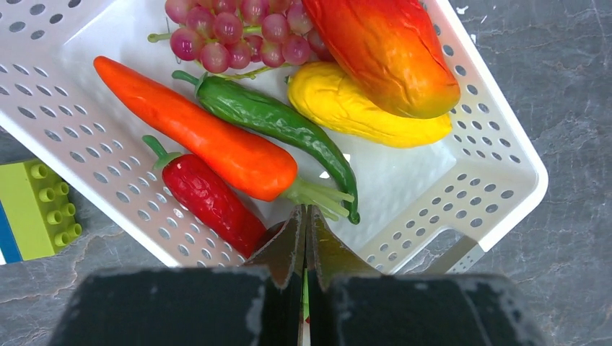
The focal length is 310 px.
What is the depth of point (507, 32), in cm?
26.7
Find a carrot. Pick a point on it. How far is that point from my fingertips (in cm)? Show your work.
Where the fingertips would meet: at (306, 212), depth ≈ 14.9 cm
Carrot: at (249, 161), depth ≈ 20.8 cm
Forward = object depth - fingertip depth = 20.8 - 14.9 = 5.9 cm
Right of the fingertips ≈ -3.9 cm
Down from the fingertips ≈ -2.7 cm
Distance = √(forward² + right² + down²) = √(5.9² + (-3.9)² + (-2.7)²) = 7.6 cm
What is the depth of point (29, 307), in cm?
23.7
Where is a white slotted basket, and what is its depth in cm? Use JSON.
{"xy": [464, 184], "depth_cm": 25.2}
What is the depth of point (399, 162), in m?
0.27
